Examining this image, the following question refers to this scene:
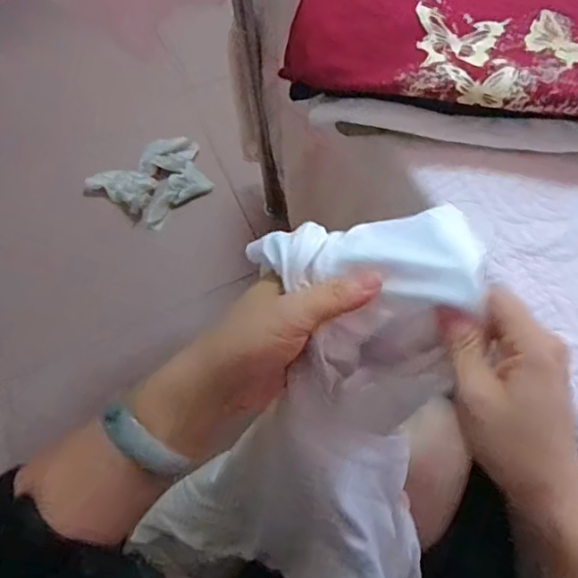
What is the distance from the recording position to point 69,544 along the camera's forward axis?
309 millimetres

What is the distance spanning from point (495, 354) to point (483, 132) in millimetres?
269

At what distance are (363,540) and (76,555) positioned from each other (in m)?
0.165

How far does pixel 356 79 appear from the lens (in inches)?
17.80

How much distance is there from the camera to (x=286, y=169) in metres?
0.803

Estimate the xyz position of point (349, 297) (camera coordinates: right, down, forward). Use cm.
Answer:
(3.4, 0.4, 29.1)

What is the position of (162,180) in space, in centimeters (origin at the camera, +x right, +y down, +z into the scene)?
(-24.6, -22.4, 118.1)

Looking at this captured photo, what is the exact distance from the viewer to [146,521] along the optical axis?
0.502m

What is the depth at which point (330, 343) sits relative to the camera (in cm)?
30.2

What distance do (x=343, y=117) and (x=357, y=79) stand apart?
0.113 feet

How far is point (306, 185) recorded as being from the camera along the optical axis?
0.769 m

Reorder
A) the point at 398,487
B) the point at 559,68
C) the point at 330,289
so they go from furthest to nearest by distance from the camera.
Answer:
the point at 559,68 > the point at 398,487 > the point at 330,289

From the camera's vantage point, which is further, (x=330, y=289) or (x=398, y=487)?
(x=398, y=487)

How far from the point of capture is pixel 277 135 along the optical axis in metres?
0.798

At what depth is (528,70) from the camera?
1.446 ft

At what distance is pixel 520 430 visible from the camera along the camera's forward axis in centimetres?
24.9

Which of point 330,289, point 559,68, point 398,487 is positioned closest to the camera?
point 330,289

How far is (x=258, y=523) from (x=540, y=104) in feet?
1.288

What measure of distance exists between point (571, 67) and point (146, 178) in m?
0.899

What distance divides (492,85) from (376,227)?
0.680 feet

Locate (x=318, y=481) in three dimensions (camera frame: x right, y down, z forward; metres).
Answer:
(0.021, 0.118, 0.353)
